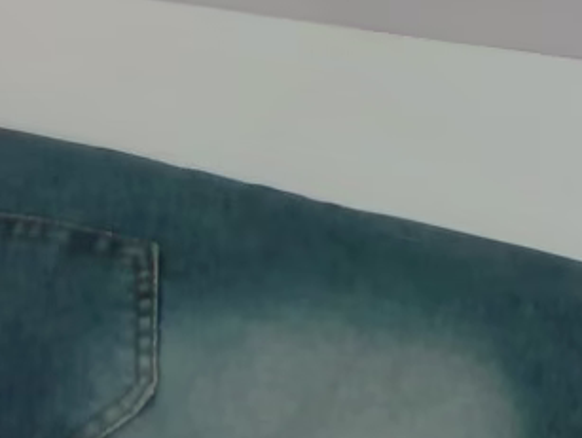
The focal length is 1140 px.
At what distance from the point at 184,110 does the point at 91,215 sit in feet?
0.222

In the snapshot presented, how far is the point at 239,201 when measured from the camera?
0.428 m

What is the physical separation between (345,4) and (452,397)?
0.642 ft

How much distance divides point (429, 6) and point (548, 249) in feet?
0.410

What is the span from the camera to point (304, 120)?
463 millimetres

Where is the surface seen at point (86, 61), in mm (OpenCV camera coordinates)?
(-88, -68, 508)

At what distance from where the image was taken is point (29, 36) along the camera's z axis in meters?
0.525

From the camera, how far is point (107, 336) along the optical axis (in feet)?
1.306

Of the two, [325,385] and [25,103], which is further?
[25,103]

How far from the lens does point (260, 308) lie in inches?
15.59

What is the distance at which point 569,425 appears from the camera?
34.7 centimetres

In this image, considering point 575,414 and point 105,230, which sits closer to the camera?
point 575,414

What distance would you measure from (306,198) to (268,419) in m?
0.094

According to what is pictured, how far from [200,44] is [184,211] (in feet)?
0.343

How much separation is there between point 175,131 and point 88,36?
7.9 centimetres

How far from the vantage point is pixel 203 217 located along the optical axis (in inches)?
16.79

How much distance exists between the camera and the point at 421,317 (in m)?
0.382

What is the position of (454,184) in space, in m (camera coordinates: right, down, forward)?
(0.061, -0.013, 0.428)

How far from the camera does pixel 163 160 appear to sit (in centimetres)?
46.0

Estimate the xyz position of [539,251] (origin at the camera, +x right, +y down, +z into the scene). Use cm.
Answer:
(8.6, 1.1, 39.1)

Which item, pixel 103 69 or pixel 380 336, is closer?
pixel 380 336
